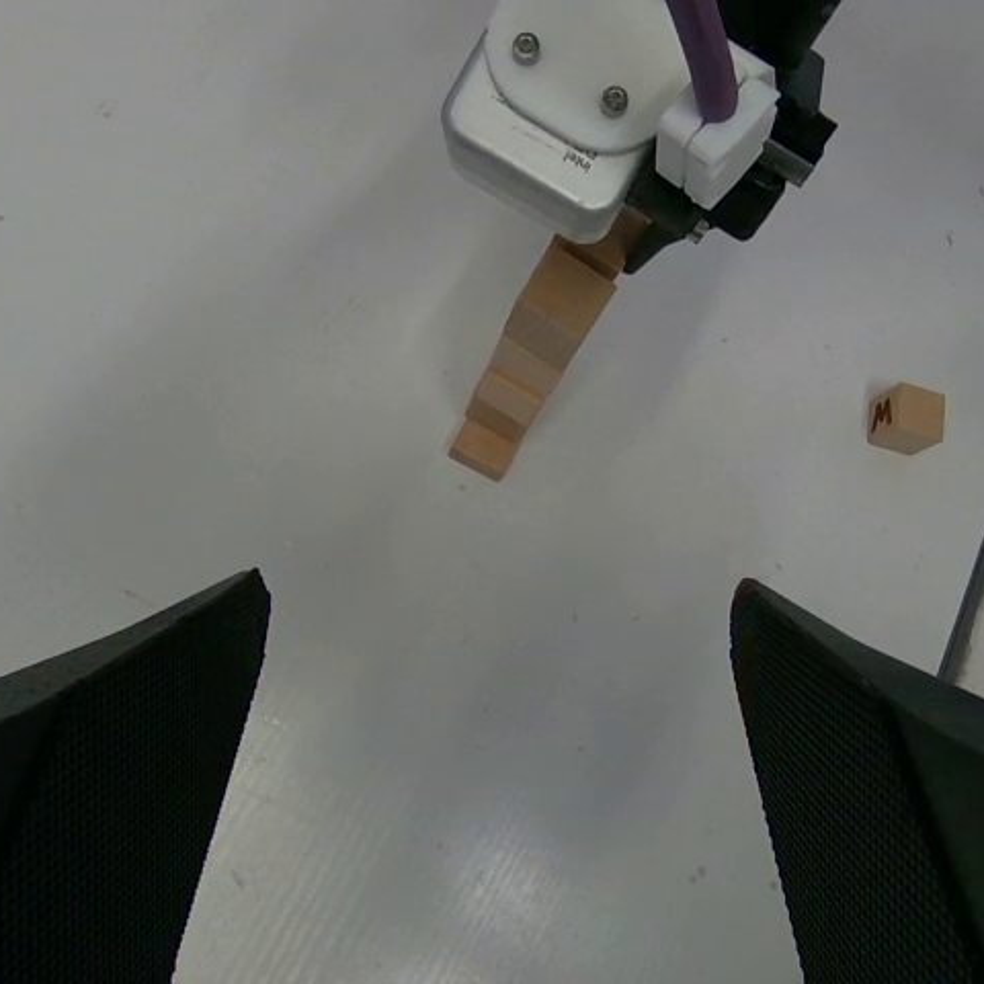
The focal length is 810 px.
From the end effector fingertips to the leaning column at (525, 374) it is 209 millimetres.
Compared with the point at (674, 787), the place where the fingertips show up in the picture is higher.
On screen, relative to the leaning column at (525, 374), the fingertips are lower.
